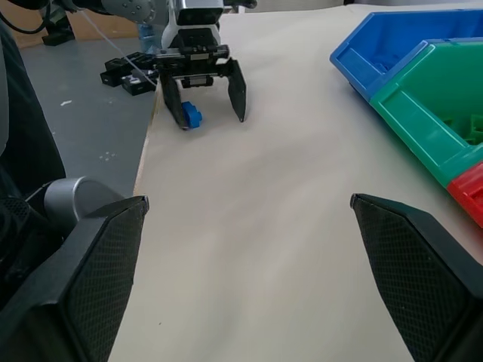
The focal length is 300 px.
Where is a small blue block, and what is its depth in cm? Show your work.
Position in the image: (192, 115)
Opposite edges: (185, 102), (199, 126)
Size in the image = √((199 - 185)² + (126 - 102)²) = 28 px
True size ≈ 2.9 cm
Distance from the camera = focal length · true size / size in the image = 300 · 2.9 / 28 = 31.1 cm
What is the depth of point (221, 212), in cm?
21.5
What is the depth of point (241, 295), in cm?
16.7
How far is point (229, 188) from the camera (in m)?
0.23
